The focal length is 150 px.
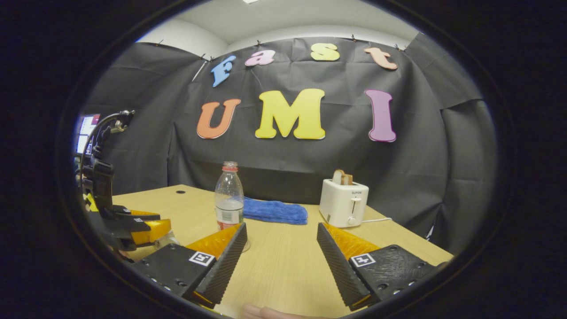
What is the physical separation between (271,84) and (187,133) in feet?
2.431

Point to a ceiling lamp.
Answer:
(252,0)

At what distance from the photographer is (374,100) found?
1.678 feet

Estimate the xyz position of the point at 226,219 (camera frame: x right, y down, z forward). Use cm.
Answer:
(-11.9, 13.0, 24.8)

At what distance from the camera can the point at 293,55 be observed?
0.717 m

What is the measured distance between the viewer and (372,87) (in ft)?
1.772

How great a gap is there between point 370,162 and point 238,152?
67.3 cm

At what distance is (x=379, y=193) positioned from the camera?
555 millimetres

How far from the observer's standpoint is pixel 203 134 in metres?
0.834

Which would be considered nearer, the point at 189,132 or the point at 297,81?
the point at 297,81

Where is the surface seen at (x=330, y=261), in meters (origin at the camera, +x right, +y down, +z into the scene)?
(0.038, 0.094, 0.088)

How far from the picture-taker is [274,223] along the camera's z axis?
0.447 meters

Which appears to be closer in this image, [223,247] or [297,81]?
[223,247]

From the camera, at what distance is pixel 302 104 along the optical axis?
0.665 metres

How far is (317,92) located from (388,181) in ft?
2.014

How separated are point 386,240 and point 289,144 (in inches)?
23.88

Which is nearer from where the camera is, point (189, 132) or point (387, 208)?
point (387, 208)

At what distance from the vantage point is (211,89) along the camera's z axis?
90.0 centimetres
